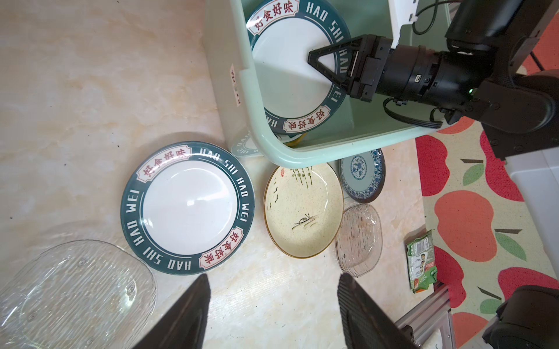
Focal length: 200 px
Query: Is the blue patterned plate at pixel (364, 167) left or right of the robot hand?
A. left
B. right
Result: B
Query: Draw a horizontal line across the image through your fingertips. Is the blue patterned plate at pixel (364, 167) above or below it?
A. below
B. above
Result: B
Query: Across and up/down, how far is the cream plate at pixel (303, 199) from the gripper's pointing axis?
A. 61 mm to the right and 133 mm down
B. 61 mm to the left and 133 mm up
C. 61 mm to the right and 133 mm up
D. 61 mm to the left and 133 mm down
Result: A
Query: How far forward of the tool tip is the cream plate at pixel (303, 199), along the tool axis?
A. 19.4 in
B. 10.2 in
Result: B
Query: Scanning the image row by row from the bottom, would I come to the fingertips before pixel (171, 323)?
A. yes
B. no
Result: B
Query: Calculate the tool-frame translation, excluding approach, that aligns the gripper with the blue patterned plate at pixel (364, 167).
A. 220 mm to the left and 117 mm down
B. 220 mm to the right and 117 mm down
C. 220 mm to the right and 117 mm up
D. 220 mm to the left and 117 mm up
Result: B
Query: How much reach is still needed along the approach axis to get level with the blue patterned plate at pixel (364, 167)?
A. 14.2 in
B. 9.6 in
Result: A
